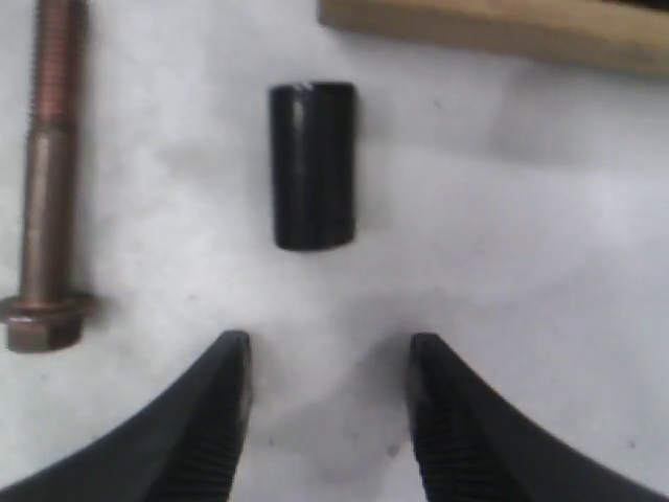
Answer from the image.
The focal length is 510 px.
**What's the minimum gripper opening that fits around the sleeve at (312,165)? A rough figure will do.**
2 cm

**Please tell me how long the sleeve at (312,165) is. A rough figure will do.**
3 cm

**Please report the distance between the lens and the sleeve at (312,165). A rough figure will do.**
10 cm

